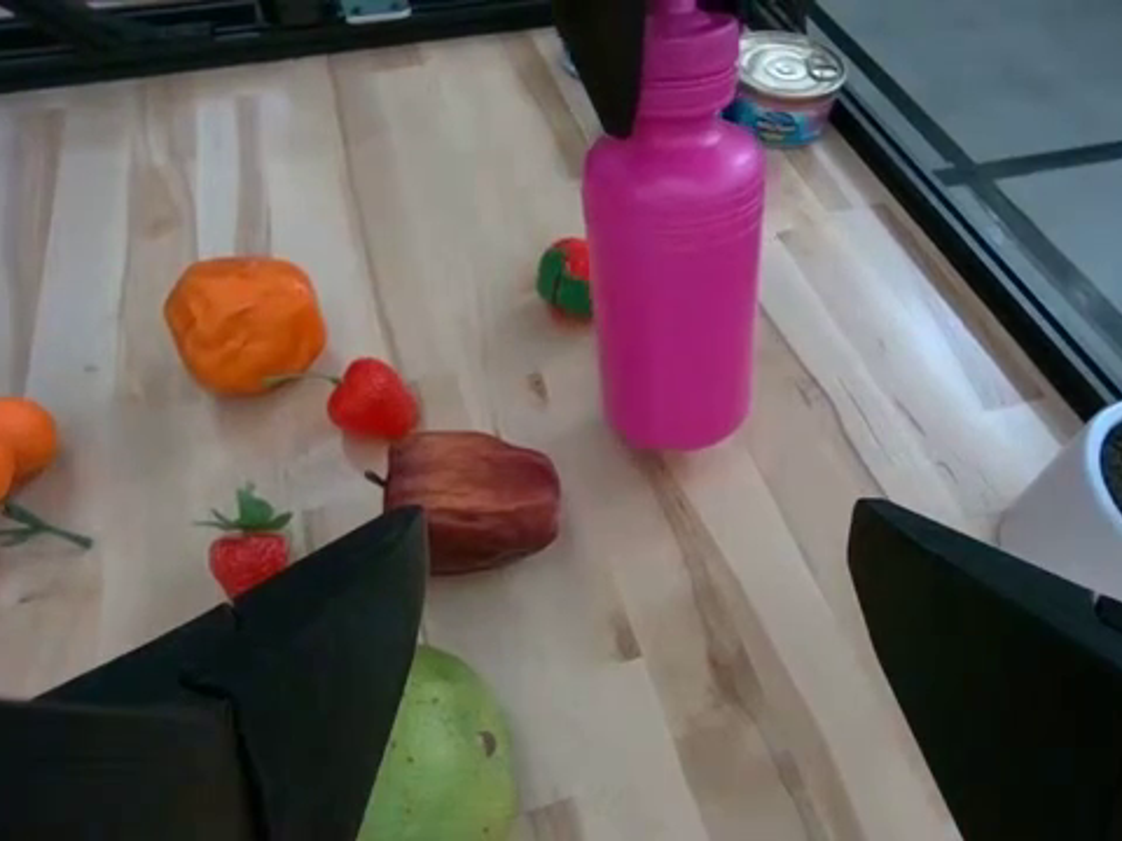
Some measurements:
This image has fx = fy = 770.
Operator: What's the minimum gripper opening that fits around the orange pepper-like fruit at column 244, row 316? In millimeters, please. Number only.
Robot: 67
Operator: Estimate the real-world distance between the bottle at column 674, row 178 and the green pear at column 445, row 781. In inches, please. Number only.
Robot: 8.2
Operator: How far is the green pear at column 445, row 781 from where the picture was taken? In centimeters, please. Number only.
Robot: 23.4
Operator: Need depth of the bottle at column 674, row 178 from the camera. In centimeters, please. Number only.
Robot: 25.8
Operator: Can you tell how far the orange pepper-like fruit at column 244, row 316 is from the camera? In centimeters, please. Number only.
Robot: 35.8
